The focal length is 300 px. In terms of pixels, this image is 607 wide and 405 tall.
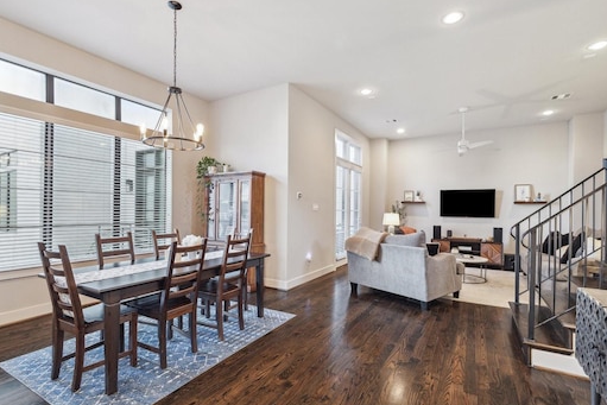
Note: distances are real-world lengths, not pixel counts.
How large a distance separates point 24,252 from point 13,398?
80.0 inches

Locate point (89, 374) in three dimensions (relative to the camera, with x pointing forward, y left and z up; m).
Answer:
(2.35, 1.68, -1.35)

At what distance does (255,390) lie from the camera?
7.14 ft

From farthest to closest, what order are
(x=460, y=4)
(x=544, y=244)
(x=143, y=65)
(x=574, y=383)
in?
(x=544, y=244), (x=143, y=65), (x=460, y=4), (x=574, y=383)

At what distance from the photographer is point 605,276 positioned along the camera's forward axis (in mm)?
3013

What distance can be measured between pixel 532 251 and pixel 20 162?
546 centimetres

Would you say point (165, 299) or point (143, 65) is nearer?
point (165, 299)

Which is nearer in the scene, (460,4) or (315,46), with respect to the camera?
(460,4)

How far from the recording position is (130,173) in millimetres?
4543

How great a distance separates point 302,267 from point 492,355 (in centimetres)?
309

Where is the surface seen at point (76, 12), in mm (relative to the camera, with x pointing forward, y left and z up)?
(3165, 2319, 1937)

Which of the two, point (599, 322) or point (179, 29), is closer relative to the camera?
point (599, 322)

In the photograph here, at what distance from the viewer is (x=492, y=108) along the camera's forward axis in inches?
234

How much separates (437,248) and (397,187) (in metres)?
3.55

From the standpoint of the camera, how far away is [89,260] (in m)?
3.97

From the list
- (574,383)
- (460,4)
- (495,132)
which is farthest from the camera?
(495,132)

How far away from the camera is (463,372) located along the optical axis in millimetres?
2437

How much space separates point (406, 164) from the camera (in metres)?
8.39

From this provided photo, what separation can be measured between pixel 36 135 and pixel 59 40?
119cm

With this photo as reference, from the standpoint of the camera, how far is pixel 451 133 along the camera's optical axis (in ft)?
25.6

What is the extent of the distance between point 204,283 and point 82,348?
123 cm

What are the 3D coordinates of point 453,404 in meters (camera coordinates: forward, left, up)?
(2.03, -1.02, -1.38)

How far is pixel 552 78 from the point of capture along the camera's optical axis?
4.53 meters
